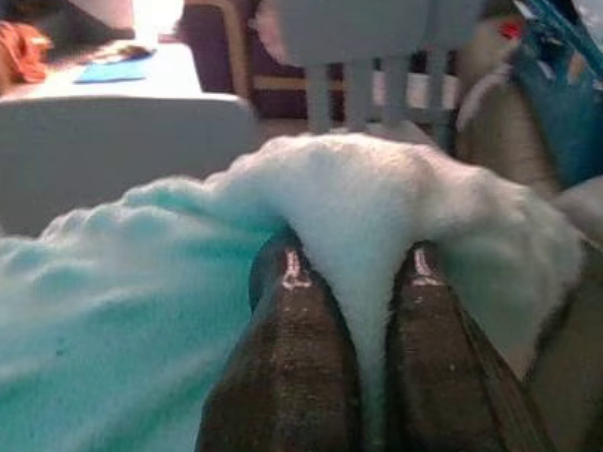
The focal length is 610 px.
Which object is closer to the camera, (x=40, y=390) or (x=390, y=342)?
(x=390, y=342)

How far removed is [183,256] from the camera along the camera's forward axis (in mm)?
115

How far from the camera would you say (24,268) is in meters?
0.128

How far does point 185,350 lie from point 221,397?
0.037m

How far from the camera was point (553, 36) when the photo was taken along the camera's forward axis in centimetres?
102.3

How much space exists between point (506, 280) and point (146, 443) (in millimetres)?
69

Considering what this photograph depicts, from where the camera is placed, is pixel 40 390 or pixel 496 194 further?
pixel 496 194

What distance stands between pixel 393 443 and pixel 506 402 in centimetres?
1.3

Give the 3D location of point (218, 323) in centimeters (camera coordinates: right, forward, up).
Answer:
(-1.4, 10.4, -1.7)

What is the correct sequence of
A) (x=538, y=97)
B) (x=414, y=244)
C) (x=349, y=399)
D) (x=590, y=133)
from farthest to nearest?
(x=538, y=97)
(x=590, y=133)
(x=414, y=244)
(x=349, y=399)

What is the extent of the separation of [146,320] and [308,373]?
0.048 m

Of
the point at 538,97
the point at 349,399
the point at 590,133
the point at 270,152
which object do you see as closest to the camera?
the point at 349,399

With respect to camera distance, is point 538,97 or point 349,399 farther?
point 538,97

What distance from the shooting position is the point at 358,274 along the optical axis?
7.9 centimetres

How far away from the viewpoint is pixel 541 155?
101.4 centimetres

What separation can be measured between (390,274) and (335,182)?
0.019 meters

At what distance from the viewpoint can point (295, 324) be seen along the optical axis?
0.228 feet

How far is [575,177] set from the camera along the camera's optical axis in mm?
841

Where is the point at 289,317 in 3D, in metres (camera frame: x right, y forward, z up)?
(-0.001, 0.070, -0.010)

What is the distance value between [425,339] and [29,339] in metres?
0.071

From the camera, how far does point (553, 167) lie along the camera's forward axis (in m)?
0.958

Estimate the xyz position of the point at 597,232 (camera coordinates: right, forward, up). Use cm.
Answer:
(31.2, 63.8, -0.6)

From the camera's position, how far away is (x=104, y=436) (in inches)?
3.51
